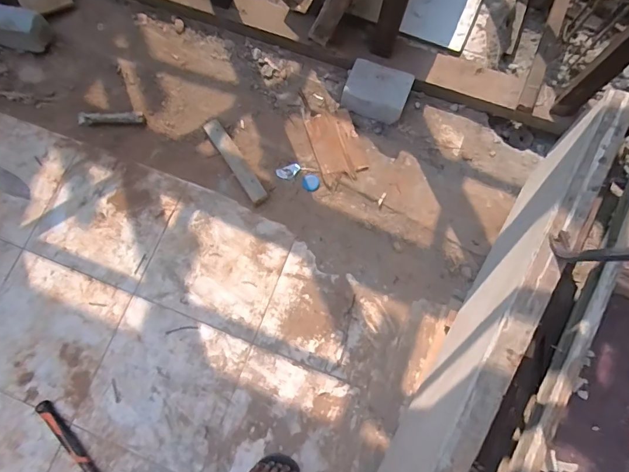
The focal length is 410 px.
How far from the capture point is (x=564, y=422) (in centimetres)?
104.1

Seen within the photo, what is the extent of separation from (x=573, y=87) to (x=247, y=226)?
102.4cm

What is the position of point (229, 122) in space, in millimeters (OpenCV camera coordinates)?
(-289, -380, 1355)

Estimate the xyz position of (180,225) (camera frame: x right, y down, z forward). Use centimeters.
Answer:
(-43.1, -3.2, 127.7)

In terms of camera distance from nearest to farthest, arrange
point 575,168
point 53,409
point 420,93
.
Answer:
1. point 575,168
2. point 53,409
3. point 420,93

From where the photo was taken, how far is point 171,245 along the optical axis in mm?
1255

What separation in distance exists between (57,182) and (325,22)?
0.992m

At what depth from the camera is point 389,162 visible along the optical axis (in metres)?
1.319

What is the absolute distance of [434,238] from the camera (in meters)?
1.283

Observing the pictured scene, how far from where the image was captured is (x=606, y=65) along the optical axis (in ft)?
3.679

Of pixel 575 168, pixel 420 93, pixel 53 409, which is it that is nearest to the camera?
pixel 575 168

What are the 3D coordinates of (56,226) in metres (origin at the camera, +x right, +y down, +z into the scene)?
(-0.824, -0.029, 1.250)

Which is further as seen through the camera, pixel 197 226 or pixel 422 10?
pixel 422 10

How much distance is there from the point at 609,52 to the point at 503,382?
35.60 inches

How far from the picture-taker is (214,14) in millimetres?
1440

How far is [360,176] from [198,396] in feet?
2.706

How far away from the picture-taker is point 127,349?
118.2 cm

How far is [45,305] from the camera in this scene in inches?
45.61

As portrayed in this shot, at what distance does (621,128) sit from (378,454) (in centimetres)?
96.1

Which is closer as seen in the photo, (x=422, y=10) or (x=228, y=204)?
(x=228, y=204)

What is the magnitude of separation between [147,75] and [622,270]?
1570 mm

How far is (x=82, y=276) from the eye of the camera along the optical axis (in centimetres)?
122.8

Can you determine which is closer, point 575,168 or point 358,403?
point 575,168
